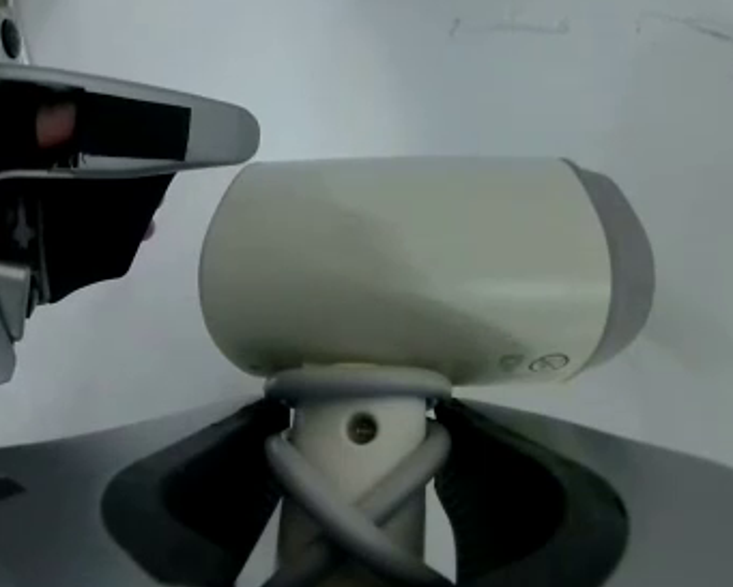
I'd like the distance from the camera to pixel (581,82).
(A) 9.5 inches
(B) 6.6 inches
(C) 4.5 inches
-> (B) 6.6 inches
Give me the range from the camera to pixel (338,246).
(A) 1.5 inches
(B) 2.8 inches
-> (B) 2.8 inches
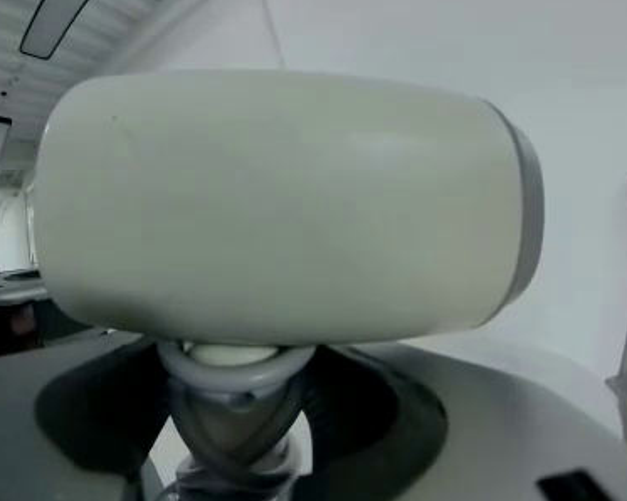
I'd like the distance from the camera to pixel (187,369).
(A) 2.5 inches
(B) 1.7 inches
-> (A) 2.5 inches
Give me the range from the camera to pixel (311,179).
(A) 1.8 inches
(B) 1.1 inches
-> (A) 1.8 inches
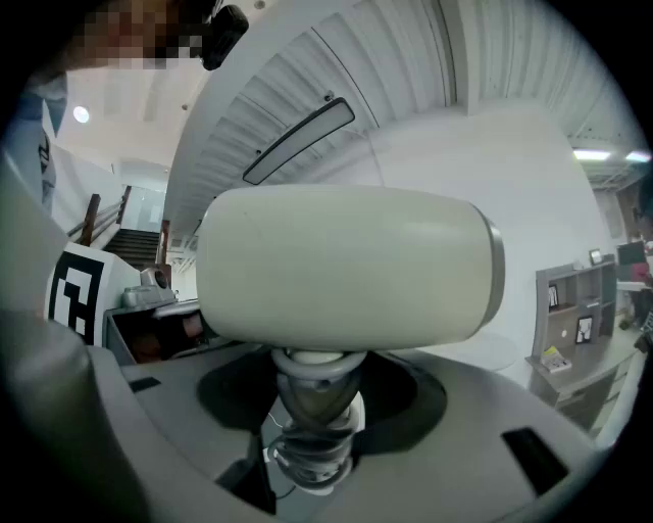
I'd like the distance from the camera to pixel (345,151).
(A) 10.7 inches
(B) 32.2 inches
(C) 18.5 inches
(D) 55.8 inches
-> (D) 55.8 inches
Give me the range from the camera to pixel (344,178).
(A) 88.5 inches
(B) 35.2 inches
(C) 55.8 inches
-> (C) 55.8 inches
